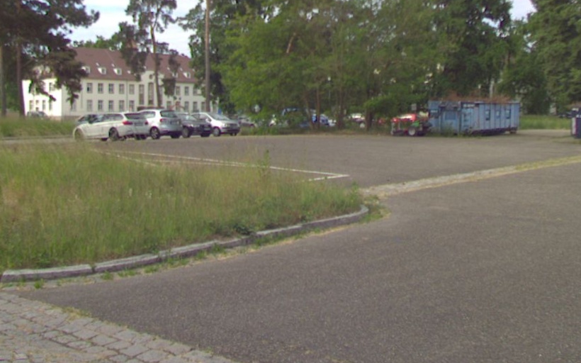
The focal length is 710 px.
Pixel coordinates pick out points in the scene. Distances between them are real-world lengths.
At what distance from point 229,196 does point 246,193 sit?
255 millimetres

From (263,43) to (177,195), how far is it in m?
31.1

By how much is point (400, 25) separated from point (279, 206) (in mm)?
27345

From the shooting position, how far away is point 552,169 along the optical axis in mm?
18464

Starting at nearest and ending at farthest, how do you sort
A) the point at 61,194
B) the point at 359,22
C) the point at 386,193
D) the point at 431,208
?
1. the point at 61,194
2. the point at 431,208
3. the point at 386,193
4. the point at 359,22

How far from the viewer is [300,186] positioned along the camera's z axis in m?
10.7

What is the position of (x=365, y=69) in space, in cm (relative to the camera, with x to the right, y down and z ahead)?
(380, -558, 3589)

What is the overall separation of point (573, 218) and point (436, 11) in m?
27.0

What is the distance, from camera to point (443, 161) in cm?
2052

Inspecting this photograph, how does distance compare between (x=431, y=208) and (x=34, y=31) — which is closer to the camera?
(x=431, y=208)

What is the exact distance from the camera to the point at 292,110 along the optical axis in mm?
38990

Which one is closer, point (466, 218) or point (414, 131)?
point (466, 218)

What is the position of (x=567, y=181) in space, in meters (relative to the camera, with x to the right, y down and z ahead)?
(5.76, -0.03, 15.25)

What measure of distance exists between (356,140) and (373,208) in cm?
1928

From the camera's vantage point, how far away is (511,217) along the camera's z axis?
1025cm

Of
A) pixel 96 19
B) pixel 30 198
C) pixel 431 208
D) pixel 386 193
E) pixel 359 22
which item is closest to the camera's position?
pixel 30 198

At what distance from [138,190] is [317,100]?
96.2 feet

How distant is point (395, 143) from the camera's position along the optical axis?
29.2 meters

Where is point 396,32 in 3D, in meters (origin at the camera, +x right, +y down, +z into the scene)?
(5.38, -7.36, 35.74)

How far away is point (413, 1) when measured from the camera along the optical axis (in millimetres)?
35445

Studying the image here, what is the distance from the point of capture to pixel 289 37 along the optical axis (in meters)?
39.7

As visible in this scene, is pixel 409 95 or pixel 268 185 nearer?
pixel 268 185

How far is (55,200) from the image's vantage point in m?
8.79
